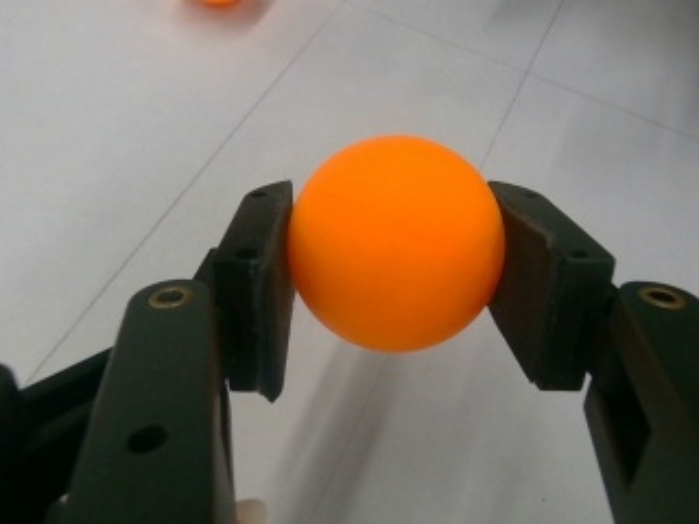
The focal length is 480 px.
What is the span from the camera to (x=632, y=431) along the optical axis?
0.066m

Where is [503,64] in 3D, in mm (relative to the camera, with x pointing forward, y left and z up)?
(212, -70, 89)

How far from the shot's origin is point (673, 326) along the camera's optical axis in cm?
6.3

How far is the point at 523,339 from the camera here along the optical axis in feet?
0.264

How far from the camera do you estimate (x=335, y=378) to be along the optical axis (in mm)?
145

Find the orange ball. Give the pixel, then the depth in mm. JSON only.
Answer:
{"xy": [396, 241], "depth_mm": 67}

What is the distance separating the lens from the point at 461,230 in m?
0.069

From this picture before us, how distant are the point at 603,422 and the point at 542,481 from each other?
7.6 centimetres

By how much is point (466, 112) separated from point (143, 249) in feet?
0.451

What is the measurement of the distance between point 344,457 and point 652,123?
0.186 meters

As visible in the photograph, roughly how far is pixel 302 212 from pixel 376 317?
20mm

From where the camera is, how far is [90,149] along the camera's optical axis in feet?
0.590

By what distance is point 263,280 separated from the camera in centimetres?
7.4

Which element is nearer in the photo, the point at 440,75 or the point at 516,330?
the point at 516,330

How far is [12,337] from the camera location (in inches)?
5.74

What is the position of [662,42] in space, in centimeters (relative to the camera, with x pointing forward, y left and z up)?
(22.3, -15.1, 10.6)

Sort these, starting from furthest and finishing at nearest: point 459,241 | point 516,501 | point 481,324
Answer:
point 481,324 > point 516,501 > point 459,241

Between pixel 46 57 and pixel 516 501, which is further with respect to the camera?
pixel 46 57
